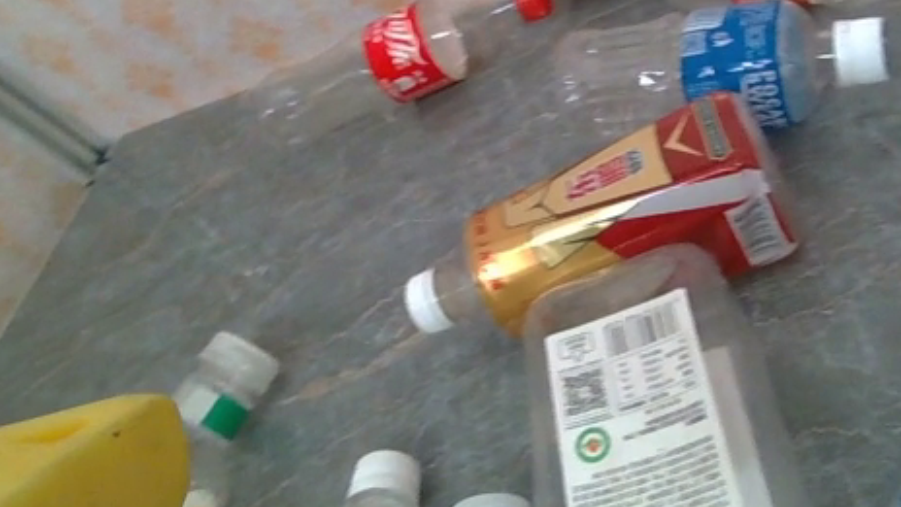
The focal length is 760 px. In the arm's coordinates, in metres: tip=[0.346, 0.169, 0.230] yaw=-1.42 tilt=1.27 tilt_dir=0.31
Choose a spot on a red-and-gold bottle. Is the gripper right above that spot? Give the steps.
Red-and-gold bottle: pixel (616, 210)
Spot straight below the gripper: below the picture
Error right in the picture ≈ -0.052 m
Error up in the picture ≈ 0.163 m
Picture right, in the arm's axes = (cos(yaw), sin(yaw)) = (cos(-1.42), sin(-1.42)) = (0.150, -0.989)
Picture up, in the arm's axes = (-sin(yaw), cos(yaw)) = (0.989, 0.150)
Move = error right · picture right + error up · picture up = -0.052 · (0.150, -0.989) + 0.163 · (0.989, 0.150) = (0.153, 0.076) m
Target = tip + move = (0.346, 0.169) + (0.153, 0.076) = (0.499, 0.245) m
Distance to move = √(0.153² + 0.076²) = 0.171 m
Lined up (within 0.02 m)? 0.171 ≥ 0.02, so no
